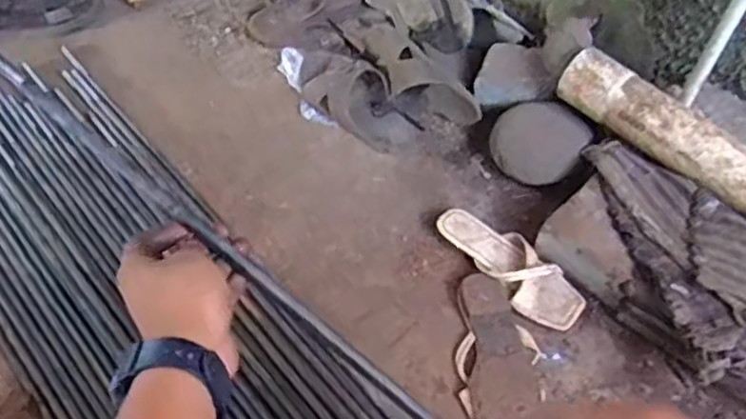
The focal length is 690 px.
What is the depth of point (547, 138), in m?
1.10
